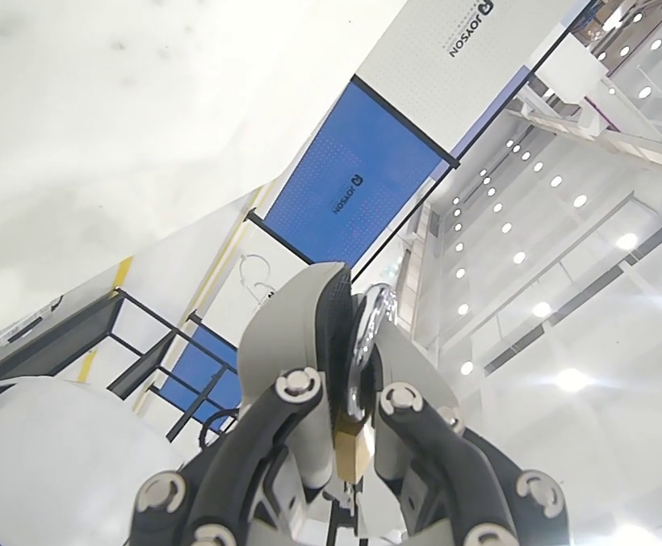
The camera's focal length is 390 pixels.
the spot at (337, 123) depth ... 123.5 inches.
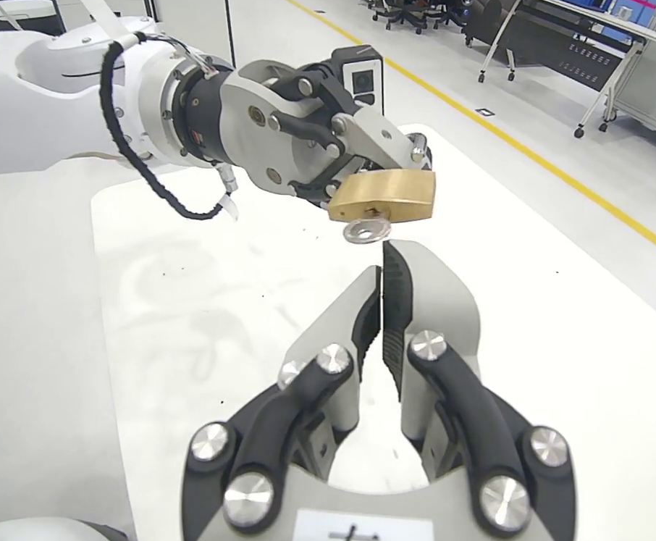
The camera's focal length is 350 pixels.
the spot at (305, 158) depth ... 7.7 inches.
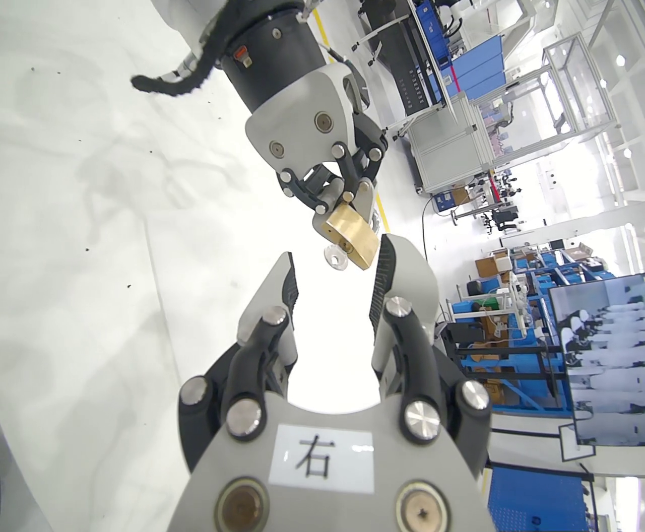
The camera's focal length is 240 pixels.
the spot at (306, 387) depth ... 12.7 inches.
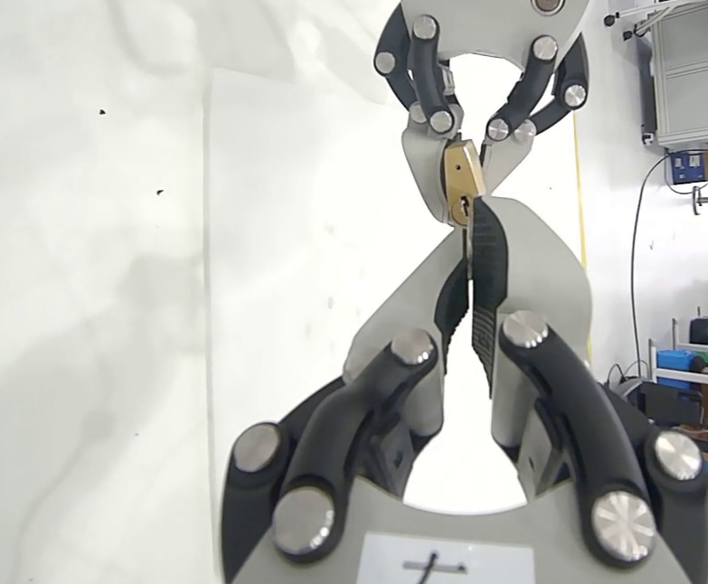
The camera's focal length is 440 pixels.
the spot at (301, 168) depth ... 11.3 inches.
